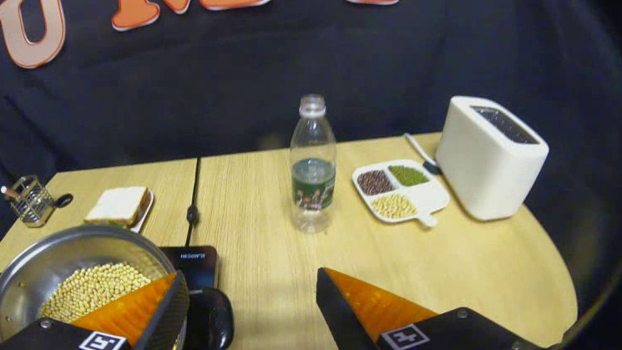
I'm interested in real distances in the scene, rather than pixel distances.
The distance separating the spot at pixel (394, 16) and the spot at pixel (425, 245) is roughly 559 millimetres.
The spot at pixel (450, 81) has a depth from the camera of 664 millimetres.
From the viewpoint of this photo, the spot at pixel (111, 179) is 502 millimetres away.
